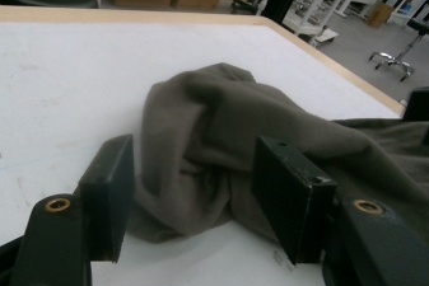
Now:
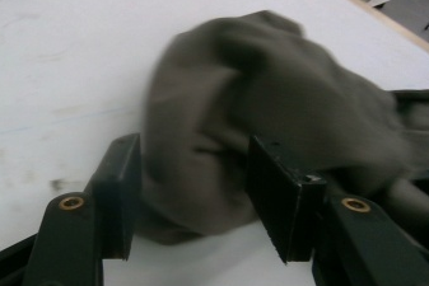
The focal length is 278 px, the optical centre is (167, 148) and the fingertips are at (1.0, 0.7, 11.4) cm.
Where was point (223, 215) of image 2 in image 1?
[197, 218]
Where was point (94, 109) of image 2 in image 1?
[90, 143]
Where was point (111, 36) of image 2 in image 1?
[99, 83]
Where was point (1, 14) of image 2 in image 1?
[7, 67]
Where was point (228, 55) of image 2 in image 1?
[198, 95]
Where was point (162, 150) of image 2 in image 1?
[156, 171]
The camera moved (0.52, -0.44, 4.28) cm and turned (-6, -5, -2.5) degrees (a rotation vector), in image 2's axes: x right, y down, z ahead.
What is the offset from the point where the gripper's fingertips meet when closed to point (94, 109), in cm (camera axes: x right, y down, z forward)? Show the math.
Same point in image 1: (90, 143)
Lens distortion: small
Without the rotation = (90, 143) rotated by (6, 5, 2.5) degrees = (116, 111)
Shift in x = 116 - 94 = 22 px
Pixels from centre = 116 - 167 = -51 px
Depth = (focal length · move right - pixels from centre · move ahead) / shift = (278 · 0.52 - (-51) · 4.28) / 22 = (144.56 - (-218.28)) / 22 = 362.84 / 22 = 16.5 cm
Right of the camera = (x - centre x) · depth / focal length = (94 - 167) · 16.5 / 278 = -4.3 cm
Down from the camera = (y - centre y) · depth / focal length = (109 - 148) · 16.5 / 278 = -2.3 cm
Offset = (right, down, depth) - fingertips = (-4.3, -2.3, 16.5) - (1.0, 0.7, 11.4) = (-5.3, -3.0, 5.1) cm
Would the fingertips close on that exact spot? no
